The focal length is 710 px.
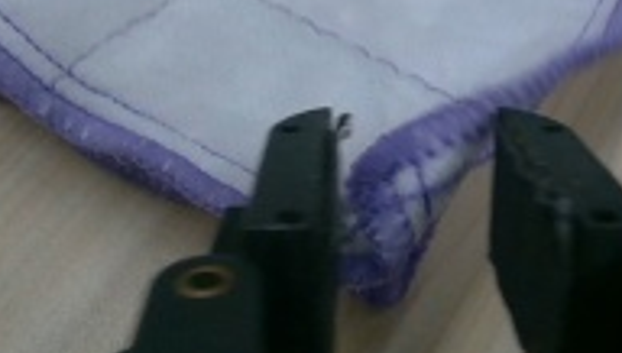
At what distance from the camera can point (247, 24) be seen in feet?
0.474

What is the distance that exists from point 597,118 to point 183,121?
0.089 m

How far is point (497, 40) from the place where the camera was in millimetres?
138

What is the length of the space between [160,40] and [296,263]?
0.081 metres

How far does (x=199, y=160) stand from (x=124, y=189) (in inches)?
0.84

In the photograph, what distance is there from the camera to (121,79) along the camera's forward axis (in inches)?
5.21

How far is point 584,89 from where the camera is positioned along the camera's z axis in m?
0.153

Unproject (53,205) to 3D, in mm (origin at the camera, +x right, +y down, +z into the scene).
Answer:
(-49, 5, 138)

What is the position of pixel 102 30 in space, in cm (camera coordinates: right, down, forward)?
(-4.1, -2.9, 13.9)

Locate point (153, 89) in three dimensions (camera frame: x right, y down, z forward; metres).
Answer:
(-0.029, -0.016, 0.131)

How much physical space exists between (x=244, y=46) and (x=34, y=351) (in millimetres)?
66

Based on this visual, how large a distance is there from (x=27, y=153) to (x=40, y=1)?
0.100 ft

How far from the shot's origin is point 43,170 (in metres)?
0.142

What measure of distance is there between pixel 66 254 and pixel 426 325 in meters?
0.067

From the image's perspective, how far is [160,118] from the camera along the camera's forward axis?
12.7 centimetres

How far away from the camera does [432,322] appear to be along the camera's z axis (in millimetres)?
129

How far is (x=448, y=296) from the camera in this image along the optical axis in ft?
0.429

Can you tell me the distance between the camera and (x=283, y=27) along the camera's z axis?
14.3 centimetres
